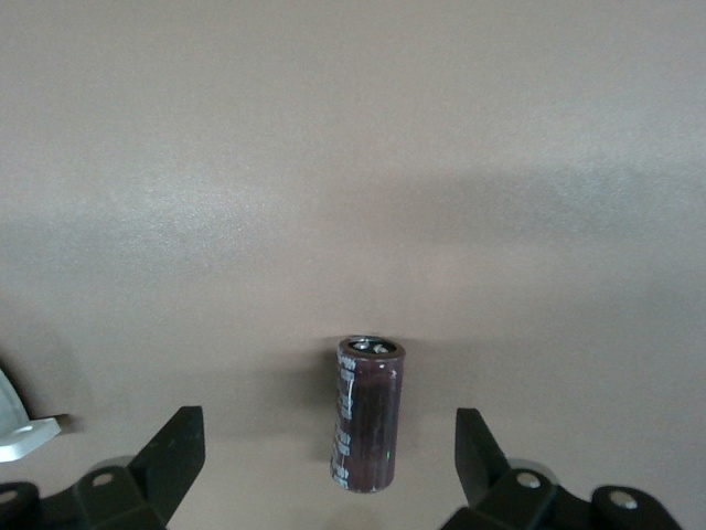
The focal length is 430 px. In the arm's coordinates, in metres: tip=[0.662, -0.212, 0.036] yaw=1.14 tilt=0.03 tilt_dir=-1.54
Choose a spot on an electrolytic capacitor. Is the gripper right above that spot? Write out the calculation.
Electrolytic capacitor: pixel (367, 414)
Where the gripper would land: (333, 410)
Offset right in the picture ≈ 0.015 m
Offset up in the picture ≈ 0.000 m
Picture right, in the arm's axes = (cos(yaw), sin(yaw)) = (cos(1.14), sin(1.14)) = (0.418, 0.909)
Picture up, in the arm's axes = (-sin(yaw), cos(yaw)) = (-0.909, 0.418)
Move = offset right × picture right + offset up × picture up = 0.015 × (0.418, 0.909) + 0.000 × (-0.909, 0.418) = (0.006, 0.014) m
Target = tip + move = (0.662, -0.212) + (0.006, 0.014) = (0.668, -0.198) m
Length of the move = √(0.006² + 0.014²) = 0.015 m
Lined up (within 0.02 m)? 0.015 < 0.02, so yes
